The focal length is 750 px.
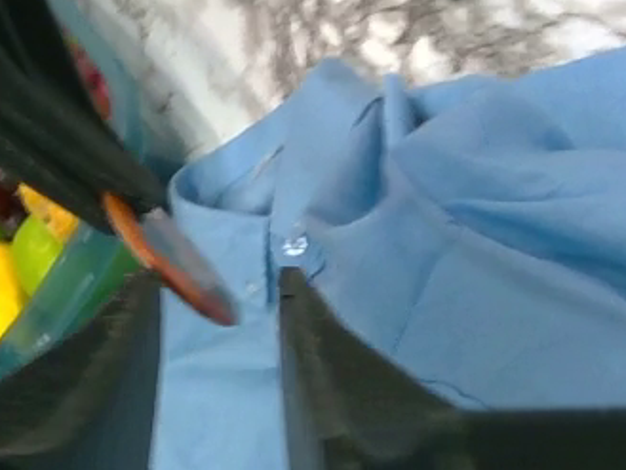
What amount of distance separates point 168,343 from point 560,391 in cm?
23.2

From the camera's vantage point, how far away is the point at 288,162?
1.268 ft

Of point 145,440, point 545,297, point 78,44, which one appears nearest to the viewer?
point 145,440

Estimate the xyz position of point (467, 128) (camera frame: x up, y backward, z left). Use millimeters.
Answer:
(38, -268, -54)

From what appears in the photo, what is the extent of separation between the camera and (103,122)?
163 millimetres

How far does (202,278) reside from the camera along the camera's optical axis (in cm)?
15.9

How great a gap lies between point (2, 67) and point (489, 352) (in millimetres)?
243

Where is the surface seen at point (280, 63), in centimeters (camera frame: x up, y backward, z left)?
(10.7, -46.3, 2.1)

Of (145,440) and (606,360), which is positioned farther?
(606,360)

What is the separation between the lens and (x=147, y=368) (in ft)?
0.391

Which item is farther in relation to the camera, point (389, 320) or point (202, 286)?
point (389, 320)

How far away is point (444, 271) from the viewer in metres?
0.259

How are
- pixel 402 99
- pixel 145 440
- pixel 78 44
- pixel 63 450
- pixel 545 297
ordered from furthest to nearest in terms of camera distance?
pixel 78 44, pixel 402 99, pixel 545 297, pixel 145 440, pixel 63 450

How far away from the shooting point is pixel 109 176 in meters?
0.154

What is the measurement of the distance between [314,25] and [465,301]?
0.789ft

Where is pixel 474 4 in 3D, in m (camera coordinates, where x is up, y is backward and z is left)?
(0.121, -0.394, -0.085)

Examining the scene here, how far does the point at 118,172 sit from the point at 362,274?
12.8 cm

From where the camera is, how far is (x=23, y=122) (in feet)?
0.469

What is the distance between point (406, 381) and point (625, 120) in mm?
281

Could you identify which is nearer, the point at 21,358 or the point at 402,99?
the point at 402,99

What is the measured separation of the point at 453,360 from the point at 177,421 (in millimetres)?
175

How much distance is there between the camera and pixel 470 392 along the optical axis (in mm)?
334

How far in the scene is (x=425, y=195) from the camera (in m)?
0.245
